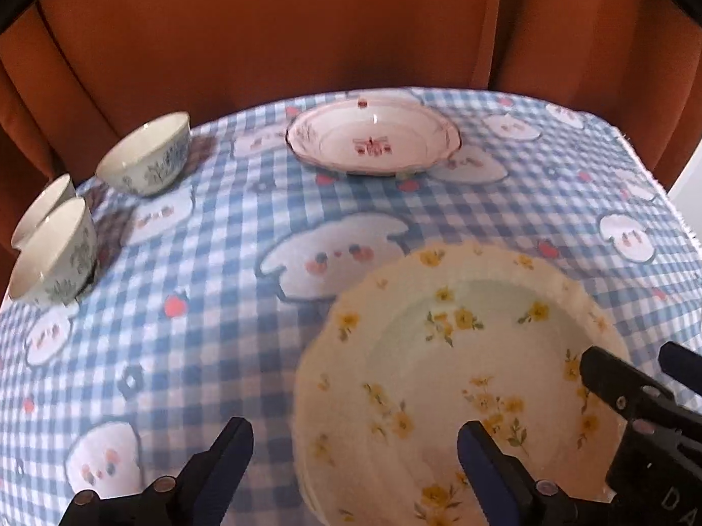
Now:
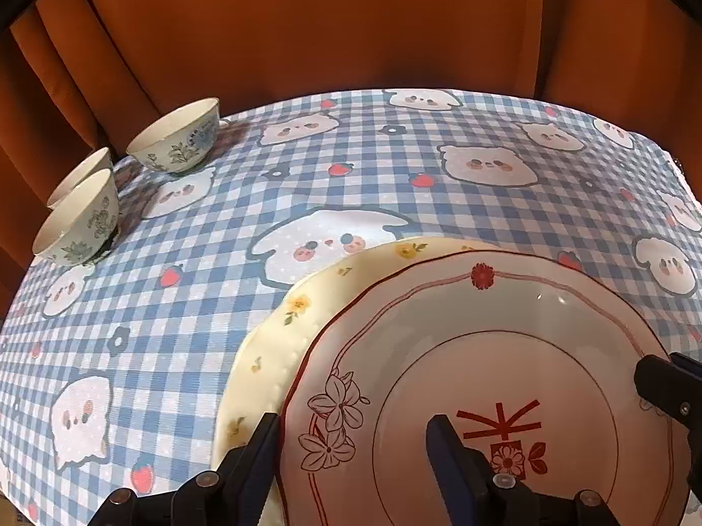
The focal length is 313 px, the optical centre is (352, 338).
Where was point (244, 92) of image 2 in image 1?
[204, 104]
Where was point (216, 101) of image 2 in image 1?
[185, 117]
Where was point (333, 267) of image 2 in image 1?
[369, 281]
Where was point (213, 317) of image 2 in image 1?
[238, 341]
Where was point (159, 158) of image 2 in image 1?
[135, 180]
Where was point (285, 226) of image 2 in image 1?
[288, 241]
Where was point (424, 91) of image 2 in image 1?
[385, 91]
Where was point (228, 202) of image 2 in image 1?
[218, 221]
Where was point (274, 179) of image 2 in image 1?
[262, 193]
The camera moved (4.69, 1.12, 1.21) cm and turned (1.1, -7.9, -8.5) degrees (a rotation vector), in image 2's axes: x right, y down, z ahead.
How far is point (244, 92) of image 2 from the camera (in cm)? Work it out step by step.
Match in image 1: (204, 104)
Lens distortion: too large to triangulate
Depth ≈ 34.5 cm
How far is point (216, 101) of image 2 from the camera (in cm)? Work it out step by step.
Match in image 1: (185, 117)
Lens distortion: too large to triangulate
Depth ≈ 25.4 cm
